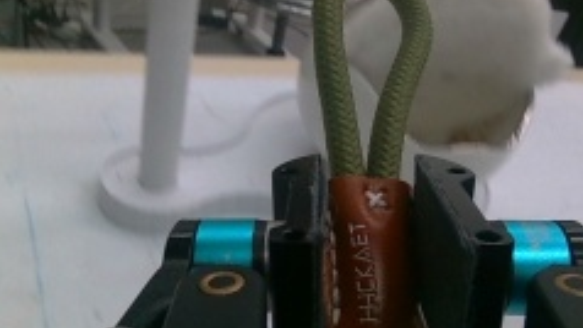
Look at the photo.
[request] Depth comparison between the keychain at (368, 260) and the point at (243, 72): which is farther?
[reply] the point at (243, 72)
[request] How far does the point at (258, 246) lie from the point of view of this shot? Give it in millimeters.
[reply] approx. 86mm
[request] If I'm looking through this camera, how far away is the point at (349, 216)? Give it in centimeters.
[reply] approx. 9.9cm
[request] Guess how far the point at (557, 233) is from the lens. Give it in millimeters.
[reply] approx. 83mm
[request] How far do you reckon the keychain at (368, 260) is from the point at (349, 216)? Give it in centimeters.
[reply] approx. 0.9cm
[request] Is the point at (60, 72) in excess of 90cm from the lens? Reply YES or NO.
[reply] NO
